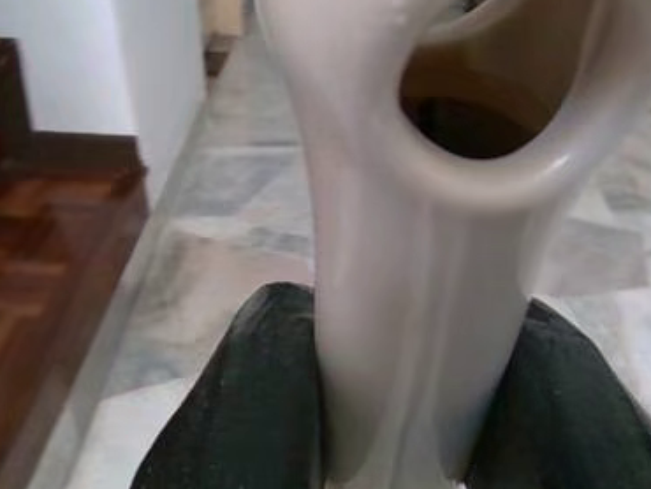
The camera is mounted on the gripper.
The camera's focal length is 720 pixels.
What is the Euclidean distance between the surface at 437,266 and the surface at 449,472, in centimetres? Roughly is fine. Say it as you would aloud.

Three centimetres

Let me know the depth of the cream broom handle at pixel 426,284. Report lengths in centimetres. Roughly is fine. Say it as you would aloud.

Six centimetres

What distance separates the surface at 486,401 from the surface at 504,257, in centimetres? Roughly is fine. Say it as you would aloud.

Two centimetres

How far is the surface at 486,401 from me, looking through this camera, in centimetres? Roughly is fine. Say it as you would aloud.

Eight centimetres

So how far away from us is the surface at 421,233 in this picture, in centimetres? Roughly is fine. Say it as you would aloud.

Six centimetres

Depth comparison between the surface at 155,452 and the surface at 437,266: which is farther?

The surface at 155,452

